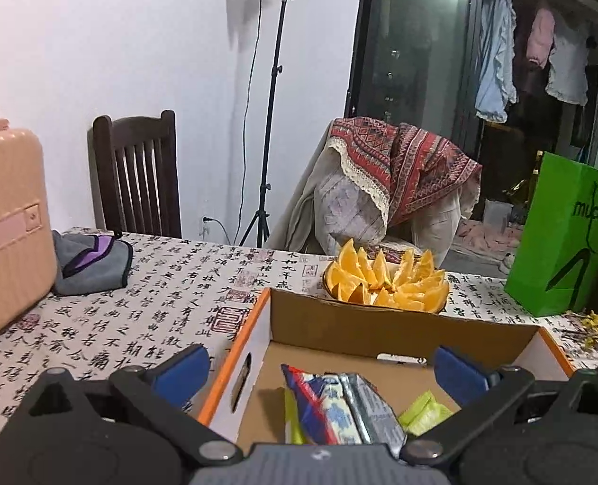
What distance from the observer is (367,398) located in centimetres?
27.5

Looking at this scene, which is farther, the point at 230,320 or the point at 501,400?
the point at 230,320

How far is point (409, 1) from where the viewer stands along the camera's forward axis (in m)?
1.580

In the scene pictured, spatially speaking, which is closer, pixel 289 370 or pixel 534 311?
pixel 289 370

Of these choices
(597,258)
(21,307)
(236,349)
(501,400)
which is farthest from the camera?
(597,258)

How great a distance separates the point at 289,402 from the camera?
0.966 feet

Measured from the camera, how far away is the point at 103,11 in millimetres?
587

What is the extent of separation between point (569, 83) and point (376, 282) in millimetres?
2965

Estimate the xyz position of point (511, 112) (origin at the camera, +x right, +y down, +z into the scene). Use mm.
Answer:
(1808, -1159, 2519)

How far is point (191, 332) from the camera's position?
0.399 m

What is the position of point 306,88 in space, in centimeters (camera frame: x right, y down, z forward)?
(2.7, -76.1, 163.3)

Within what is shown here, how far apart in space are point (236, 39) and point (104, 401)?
185.1cm

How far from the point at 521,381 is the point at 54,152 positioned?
77.4 centimetres

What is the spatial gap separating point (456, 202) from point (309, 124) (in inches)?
34.53

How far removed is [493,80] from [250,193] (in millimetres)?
1862

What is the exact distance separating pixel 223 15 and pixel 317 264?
4.374 feet

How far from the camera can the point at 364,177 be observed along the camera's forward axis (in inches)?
42.09

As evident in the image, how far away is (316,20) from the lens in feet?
4.982

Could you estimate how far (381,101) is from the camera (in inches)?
71.72

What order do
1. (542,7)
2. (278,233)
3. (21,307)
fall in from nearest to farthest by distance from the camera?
(21,307) → (278,233) → (542,7)

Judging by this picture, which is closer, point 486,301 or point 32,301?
point 32,301

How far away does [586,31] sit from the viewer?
5.981 feet

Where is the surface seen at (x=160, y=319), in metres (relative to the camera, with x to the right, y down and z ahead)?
(-0.175, 0.094, 0.413)
